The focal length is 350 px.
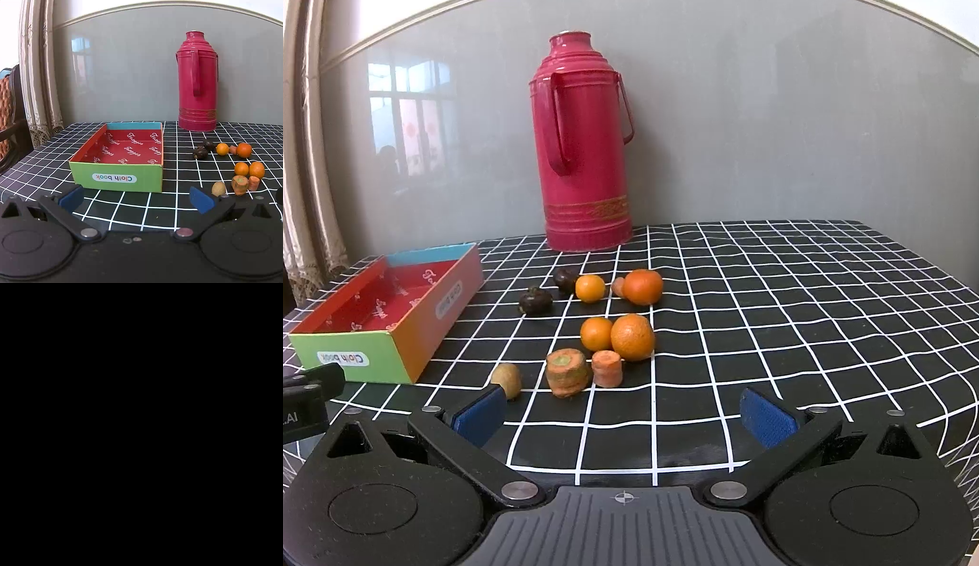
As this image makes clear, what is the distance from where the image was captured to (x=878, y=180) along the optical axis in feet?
2.14

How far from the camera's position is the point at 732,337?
1.057ft

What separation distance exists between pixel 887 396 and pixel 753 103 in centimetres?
59.4

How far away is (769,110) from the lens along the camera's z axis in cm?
61.7

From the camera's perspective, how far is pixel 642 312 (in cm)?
38.0

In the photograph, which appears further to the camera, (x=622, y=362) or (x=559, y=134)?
(x=559, y=134)

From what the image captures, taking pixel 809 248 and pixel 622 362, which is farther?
pixel 809 248

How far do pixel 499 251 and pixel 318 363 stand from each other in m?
0.40

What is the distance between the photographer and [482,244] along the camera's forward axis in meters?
0.68

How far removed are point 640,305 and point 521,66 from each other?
547 mm

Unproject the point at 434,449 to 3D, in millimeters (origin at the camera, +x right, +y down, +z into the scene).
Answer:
(-44, 37, 65)

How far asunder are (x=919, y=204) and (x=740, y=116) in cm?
52.6

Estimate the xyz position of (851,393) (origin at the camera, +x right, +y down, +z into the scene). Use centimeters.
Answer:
(17.3, 8.4, 23.1)

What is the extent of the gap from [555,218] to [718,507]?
0.56 meters

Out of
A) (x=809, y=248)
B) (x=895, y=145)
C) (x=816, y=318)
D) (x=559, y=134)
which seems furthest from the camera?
(x=895, y=145)

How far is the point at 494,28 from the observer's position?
557 mm

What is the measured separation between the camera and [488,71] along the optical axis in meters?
0.59

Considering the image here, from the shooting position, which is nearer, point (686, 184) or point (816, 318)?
point (816, 318)

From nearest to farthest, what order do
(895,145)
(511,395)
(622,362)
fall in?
1. (511,395)
2. (622,362)
3. (895,145)

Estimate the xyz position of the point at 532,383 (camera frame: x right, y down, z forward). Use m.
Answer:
(-0.082, 0.083, 0.282)

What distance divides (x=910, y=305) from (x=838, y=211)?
408 mm

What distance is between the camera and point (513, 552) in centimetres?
3.8

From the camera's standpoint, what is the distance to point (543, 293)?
39.6cm
